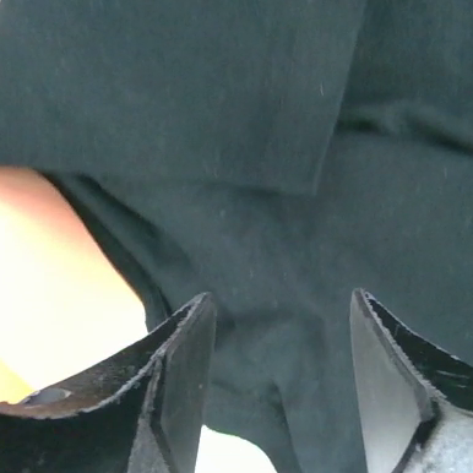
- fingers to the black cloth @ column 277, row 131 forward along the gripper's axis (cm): 7.4
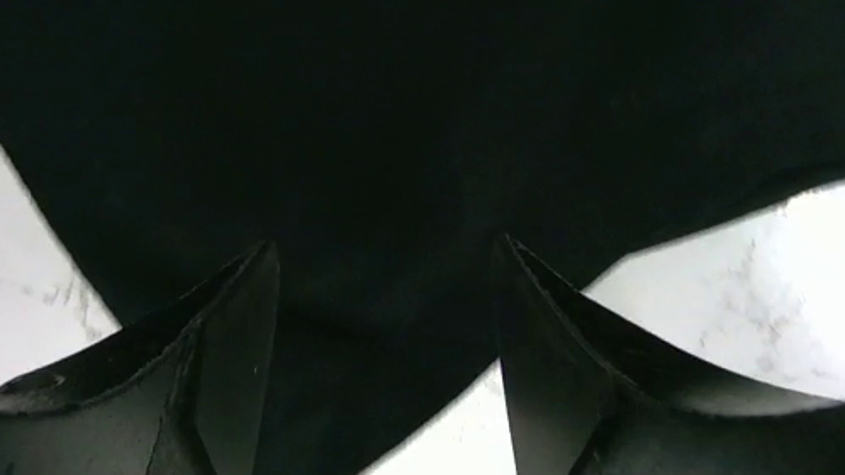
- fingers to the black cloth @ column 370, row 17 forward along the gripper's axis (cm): 4.2
